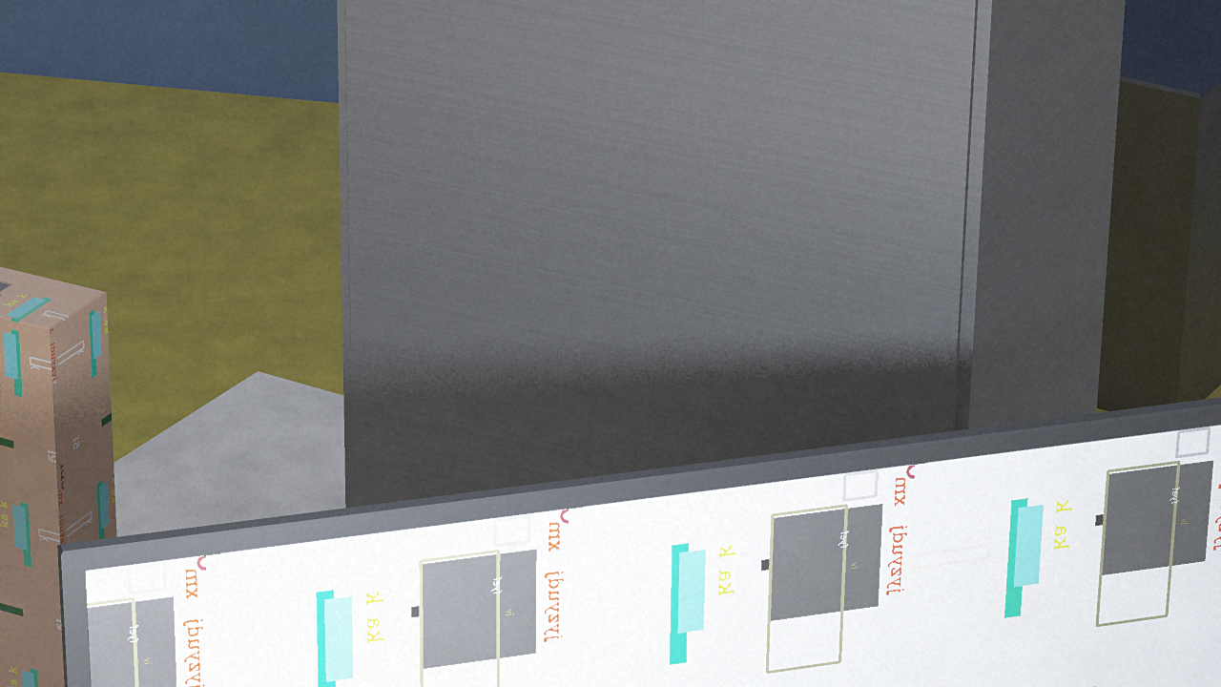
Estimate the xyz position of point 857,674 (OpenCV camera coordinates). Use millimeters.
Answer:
(101, 135, 1695)

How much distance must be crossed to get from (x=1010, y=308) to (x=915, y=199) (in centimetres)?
9.6

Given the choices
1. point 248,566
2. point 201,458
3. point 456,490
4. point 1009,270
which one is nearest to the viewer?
point 248,566

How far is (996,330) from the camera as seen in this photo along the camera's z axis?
199.6cm

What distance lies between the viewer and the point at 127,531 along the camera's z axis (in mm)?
2566

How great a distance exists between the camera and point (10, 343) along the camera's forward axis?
6.963ft

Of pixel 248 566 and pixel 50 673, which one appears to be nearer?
pixel 248 566

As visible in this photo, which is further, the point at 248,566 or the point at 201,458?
the point at 201,458

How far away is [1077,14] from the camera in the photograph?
201.5 centimetres

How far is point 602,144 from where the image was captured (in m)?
2.012

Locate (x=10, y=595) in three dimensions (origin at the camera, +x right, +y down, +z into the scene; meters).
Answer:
(-0.318, 0.133, 2.190)

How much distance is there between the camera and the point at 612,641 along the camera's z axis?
1654 millimetres

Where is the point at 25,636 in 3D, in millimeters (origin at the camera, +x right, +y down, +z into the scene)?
(-310, 156, 2196)

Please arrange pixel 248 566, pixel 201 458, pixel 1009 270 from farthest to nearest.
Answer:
1. pixel 201 458
2. pixel 1009 270
3. pixel 248 566

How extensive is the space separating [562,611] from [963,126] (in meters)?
0.393

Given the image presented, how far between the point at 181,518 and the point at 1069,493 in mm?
1004

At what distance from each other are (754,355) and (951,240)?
128 millimetres

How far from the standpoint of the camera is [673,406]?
6.734 ft

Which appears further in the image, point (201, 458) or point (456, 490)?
point (201, 458)

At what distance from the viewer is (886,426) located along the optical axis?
2.002 meters

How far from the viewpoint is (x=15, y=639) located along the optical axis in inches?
86.62

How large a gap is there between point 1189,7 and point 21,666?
2844 mm

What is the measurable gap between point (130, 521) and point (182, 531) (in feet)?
3.301
